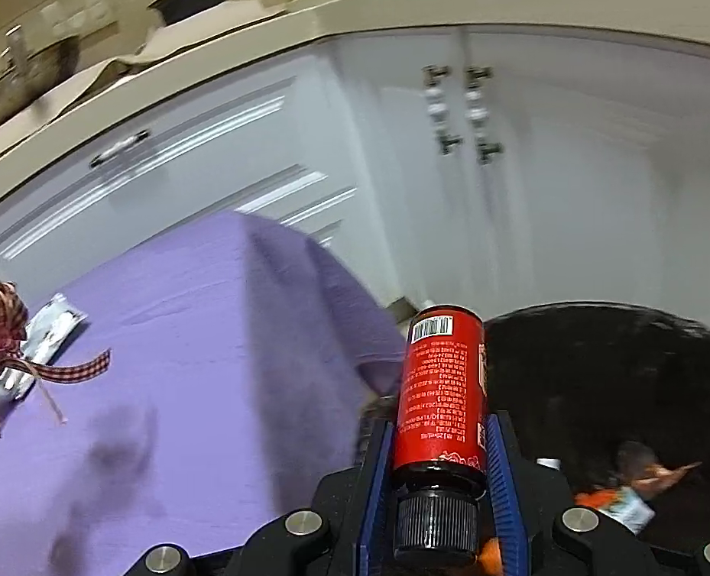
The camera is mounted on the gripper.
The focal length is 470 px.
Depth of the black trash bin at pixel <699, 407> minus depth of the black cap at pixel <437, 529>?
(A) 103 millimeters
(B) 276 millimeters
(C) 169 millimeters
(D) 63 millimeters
(C) 169 millimeters

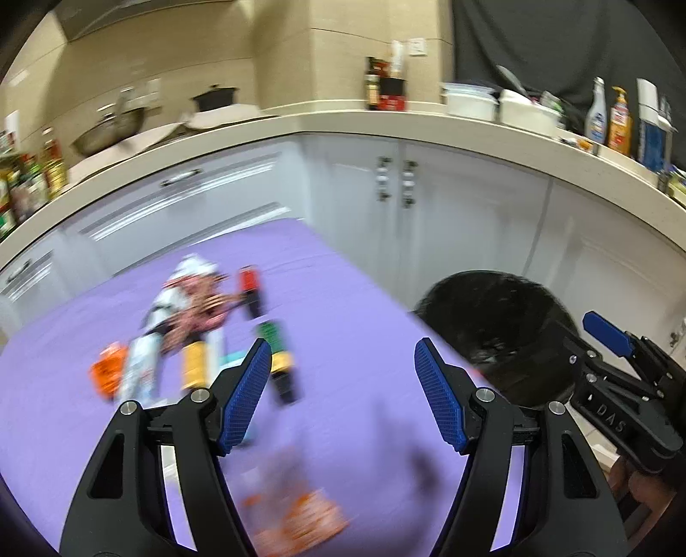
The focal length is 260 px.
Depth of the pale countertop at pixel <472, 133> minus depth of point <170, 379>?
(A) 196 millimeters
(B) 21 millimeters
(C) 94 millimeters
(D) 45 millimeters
(A) 196 millimeters

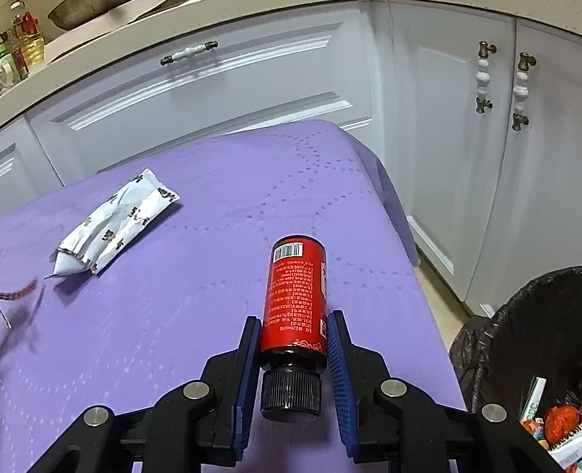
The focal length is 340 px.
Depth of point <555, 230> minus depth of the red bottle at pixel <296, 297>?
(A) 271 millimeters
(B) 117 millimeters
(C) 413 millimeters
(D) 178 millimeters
(A) 271 millimeters

